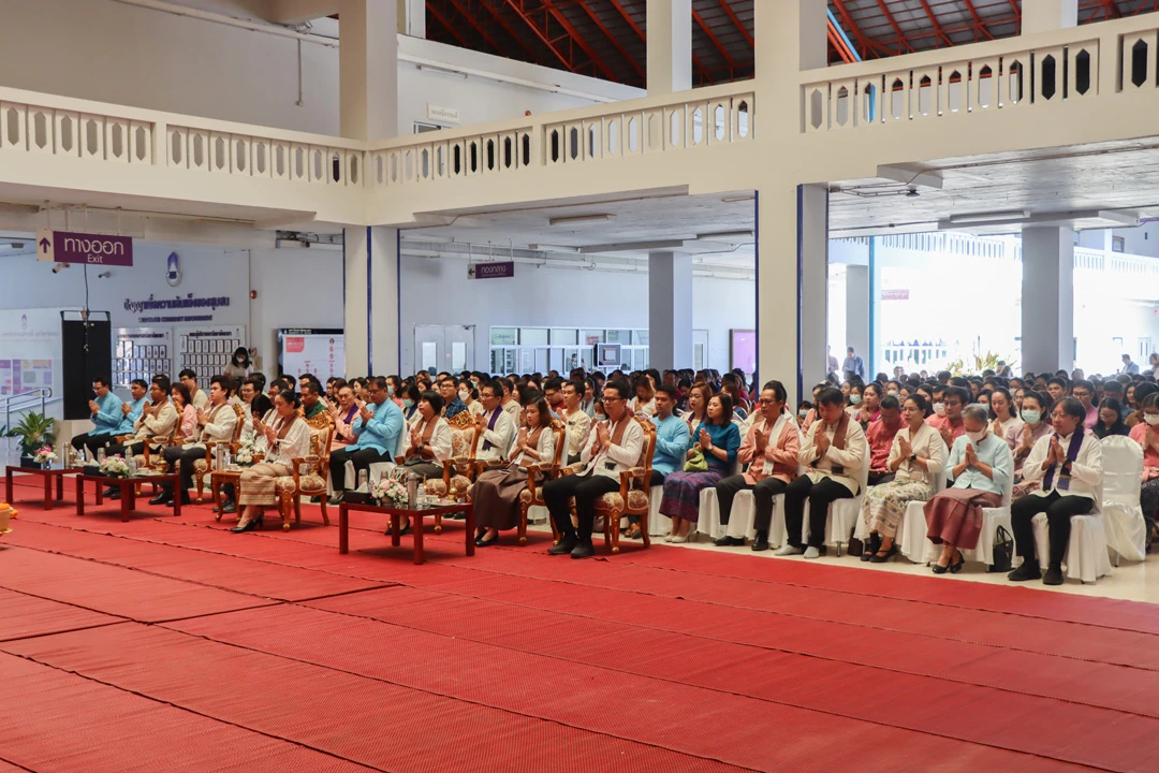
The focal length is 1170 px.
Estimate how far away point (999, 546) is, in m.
8.125
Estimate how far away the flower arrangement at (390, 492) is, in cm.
868.0
